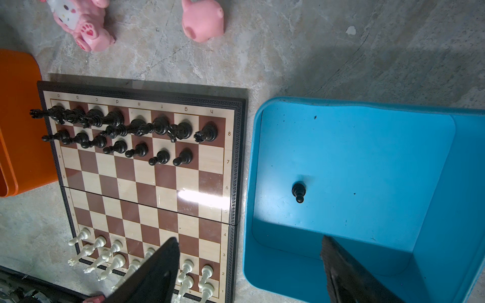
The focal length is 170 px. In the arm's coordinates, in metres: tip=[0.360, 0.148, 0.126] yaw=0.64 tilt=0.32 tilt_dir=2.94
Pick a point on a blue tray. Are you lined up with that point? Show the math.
Blue tray: at (388, 164)
Spot straight below the gripper: (268, 171)
Error right in the picture ≈ 0.123 m
Error up in the picture ≈ 0.017 m
Picture right, in the arm's axes = (cos(yaw), sin(yaw)) = (cos(0.64), sin(0.64)) = (0.802, 0.597)
Picture up, in the arm's axes = (-sin(yaw), cos(yaw)) = (-0.597, 0.802)
Move = error right · picture right + error up · picture up = 0.123 · (0.802, 0.597) + 0.017 · (-0.597, 0.802) = (0.088, 0.087) m
Target = tip + move = (0.360, 0.148) + (0.088, 0.087) = (0.448, 0.235) m
Distance to move = √(0.088² + 0.087²) = 0.124 m
Lined up (within 0.02 m)? 0.124 ≥ 0.02, so no
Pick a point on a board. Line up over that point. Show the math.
Board: at (137, 203)
Spot straight below the gripper: (268, 171)
Error right in the picture ≈ -0.184 m
Error up in the picture ≈ -0.054 m
Picture right, in the arm's axes = (cos(yaw), sin(yaw)) = (cos(0.64), sin(0.64)) = (0.802, 0.597)
Picture up, in the arm's axes = (-sin(yaw), cos(yaw)) = (-0.597, 0.802)
Move = error right · picture right + error up · picture up = -0.184 · (0.802, 0.597) + (-0.054) · (-0.597, 0.802) = (-0.115, -0.153) m
Target = tip + move = (0.360, 0.148) + (-0.115, -0.153) = (0.245, -0.005) m
Distance to move = √((-0.115)² + (-0.153)²) = 0.191 m
Lined up to begin with (within 0.02 m)? 0.191 ≥ 0.02, so no
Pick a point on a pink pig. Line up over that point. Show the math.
Pink pig: at (202, 17)
Spot straight below the gripper: (268, 171)
Error right in the picture ≈ -0.062 m
Error up in the picture ≈ 0.147 m
Picture right, in the arm's axes = (cos(yaw), sin(yaw)) = (cos(0.64), sin(0.64)) = (0.802, 0.597)
Picture up, in the arm's axes = (-sin(yaw), cos(yaw)) = (-0.597, 0.802)
Move = error right · picture right + error up · picture up = -0.062 · (0.802, 0.597) + 0.147 · (-0.597, 0.802) = (-0.137, 0.081) m
Target = tip + move = (0.360, 0.148) + (-0.137, 0.081) = (0.223, 0.229) m
Distance to move = √((-0.137)² + 0.081²) = 0.159 m
Lined up to begin with (within 0.02 m)? 0.159 ≥ 0.02, so no
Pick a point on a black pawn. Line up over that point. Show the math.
Black pawn: at (184, 158)
Spot straight below the gripper: (268, 171)
Error right in the picture ≈ -0.097 m
Error up in the picture ≈ 0.016 m
Picture right, in the arm's axes = (cos(yaw), sin(yaw)) = (cos(0.64), sin(0.64)) = (0.802, 0.597)
Picture up, in the arm's axes = (-sin(yaw), cos(yaw)) = (-0.597, 0.802)
Move = error right · picture right + error up · picture up = -0.097 · (0.802, 0.597) + 0.016 · (-0.597, 0.802) = (-0.087, -0.045) m
Target = tip + move = (0.360, 0.148) + (-0.087, -0.045) = (0.273, 0.103) m
Distance to move = √((-0.087)² + (-0.045)²) = 0.098 m
Lined up to begin with (within 0.02 m)? 0.098 ≥ 0.02, so no
